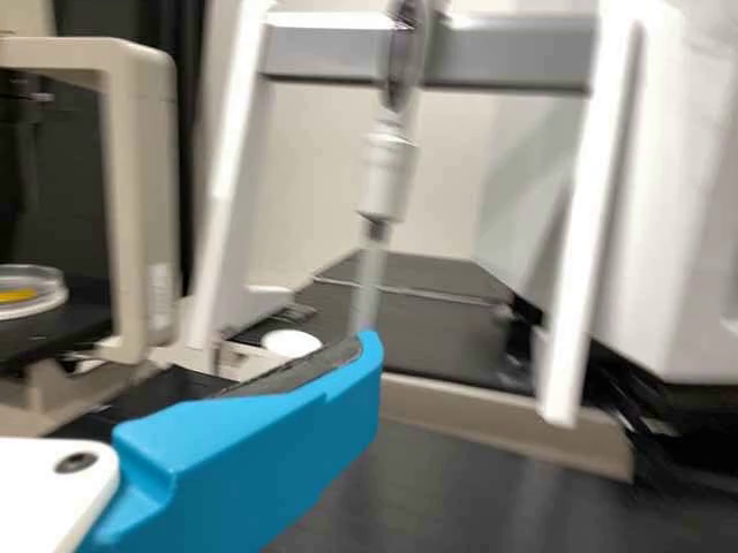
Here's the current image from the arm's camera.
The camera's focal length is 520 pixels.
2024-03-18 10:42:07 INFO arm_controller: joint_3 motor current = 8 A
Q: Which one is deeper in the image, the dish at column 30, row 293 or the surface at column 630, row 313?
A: The dish at column 30, row 293
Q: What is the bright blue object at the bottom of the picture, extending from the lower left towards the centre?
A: A gripper finger
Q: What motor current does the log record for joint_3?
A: The log records a motor current of 8 A for joint_3.
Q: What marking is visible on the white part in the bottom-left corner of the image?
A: The white part bears a dark, round mark that resembles a screw head.
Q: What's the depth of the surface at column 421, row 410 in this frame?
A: About 394 mm
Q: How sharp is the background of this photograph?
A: The background is noticeably blurred.
